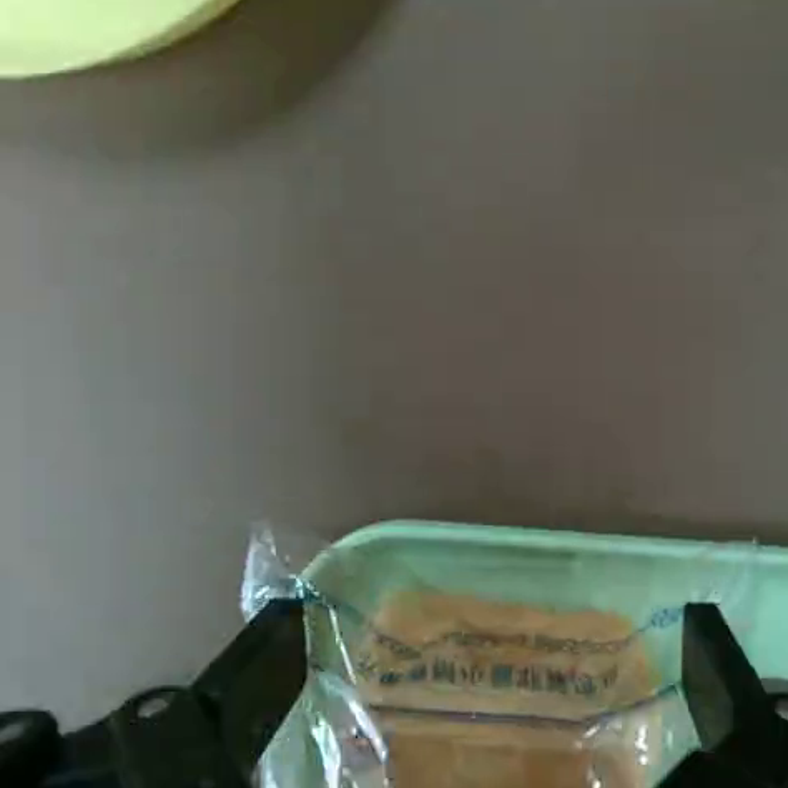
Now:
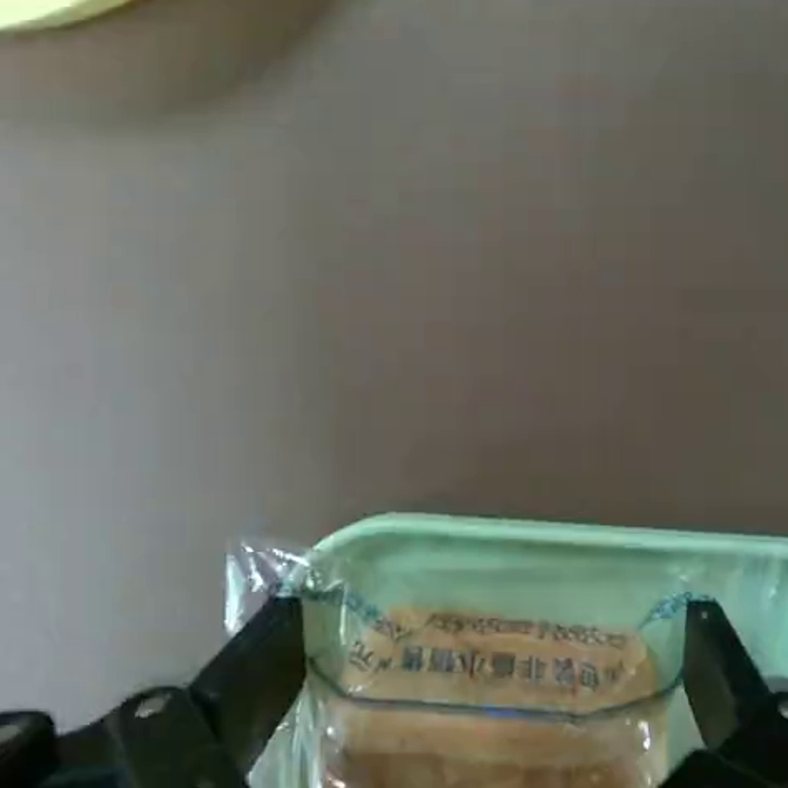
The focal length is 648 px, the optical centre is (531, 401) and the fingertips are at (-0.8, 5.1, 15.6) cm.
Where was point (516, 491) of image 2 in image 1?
[513, 500]
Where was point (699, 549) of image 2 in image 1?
[695, 556]
